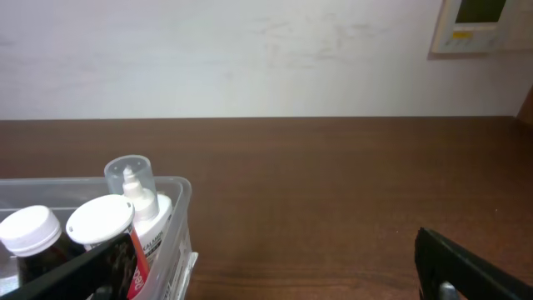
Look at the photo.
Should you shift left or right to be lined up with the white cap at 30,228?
Left
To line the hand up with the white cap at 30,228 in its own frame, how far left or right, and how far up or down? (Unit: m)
Left: 0.157 m; down: 0.052 m
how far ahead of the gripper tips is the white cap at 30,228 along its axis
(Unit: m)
0.068 m
